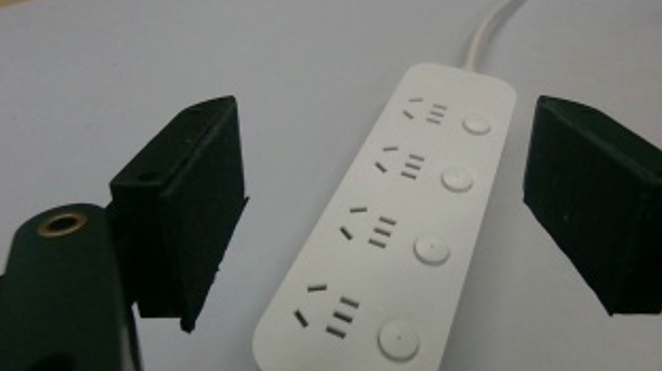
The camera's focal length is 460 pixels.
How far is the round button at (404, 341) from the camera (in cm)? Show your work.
Physical span ≈ 1.5 cm
Edges: (378, 341), (419, 341)
Span in pixels = 419 - 378 = 41 px
Distance from the camera = focal length · physical span / span in pixels = 460 · 1.5 / 41 = 16.8 cm
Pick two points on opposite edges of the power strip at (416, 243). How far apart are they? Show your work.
Physical span ≈ 6.8 cm
Edges: (323, 215), (470, 259)
Span in pixels = √((470 - 323)² + (259 - 215)²) = 153 px
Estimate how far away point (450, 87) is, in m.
0.28
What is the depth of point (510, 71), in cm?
33.8
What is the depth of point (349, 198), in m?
0.22
